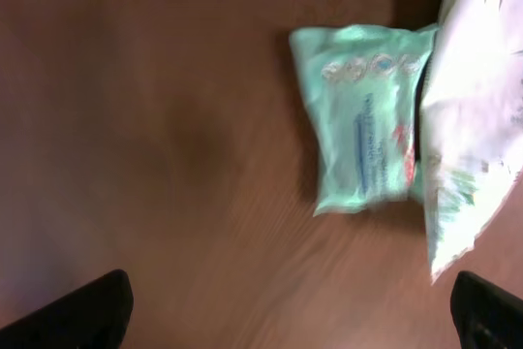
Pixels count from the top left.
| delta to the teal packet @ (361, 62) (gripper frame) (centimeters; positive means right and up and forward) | [4.2, 5.5, 11.6] |
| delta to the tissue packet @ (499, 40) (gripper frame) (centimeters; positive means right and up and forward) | [10.8, 6.7, 10.2] |
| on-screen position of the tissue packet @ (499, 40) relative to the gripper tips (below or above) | above |
